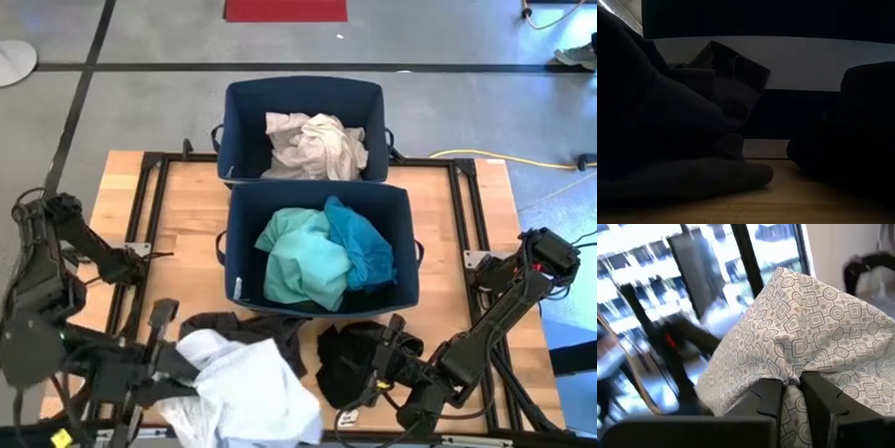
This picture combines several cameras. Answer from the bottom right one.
- 3D dist pixel (768, 415) to the white garment at (790, 381) (millimetres): 35
- the white garment at (790, 381) distance from lens (millimetres): 91
- nearer item, pixel (657, 439) vs pixel (766, 415): pixel (657, 439)
